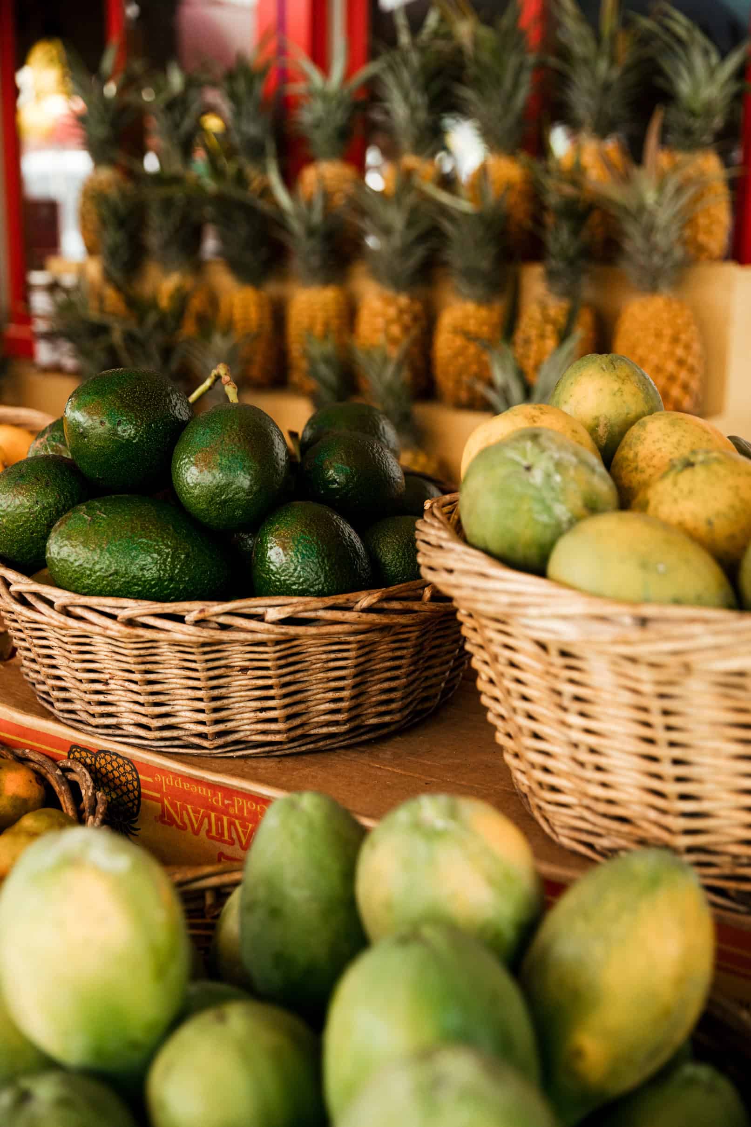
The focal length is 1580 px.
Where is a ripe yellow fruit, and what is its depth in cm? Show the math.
Location: (523, 421)
Edge pixels: (470, 435), (580, 423)
Size in pixels = √((580 − 470)² + (435 − 423)²) = 111 px
Real size ≈ 8.1 cm
Depth = focal length × real size / size in pixels = 1580 × 8.1 / 111 = 115.3 cm
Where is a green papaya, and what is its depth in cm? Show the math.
Location: (301, 902)
Edge pixels: (292, 1007), (310, 791)
Size in pixels = √((310 − 292)² + (1007 − 791)²) = 217 px
Real size ≈ 13.2 cm
Depth = focal length × real size / size in pixels = 1580 × 13.2 / 217 = 96.1 cm
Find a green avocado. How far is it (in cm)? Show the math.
Location: (138, 552)
Edge pixels: (47, 541), (230, 566)
Size in pixels = √((230 − 47)² + (566 − 541)²) = 185 px
Real size ≈ 14.3 cm
Depth = focal length × real size / size in pixels = 1580 × 14.3 / 185 = 122.1 cm
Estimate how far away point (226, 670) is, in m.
1.21
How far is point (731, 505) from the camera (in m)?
1.07
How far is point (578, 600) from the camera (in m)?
1.00
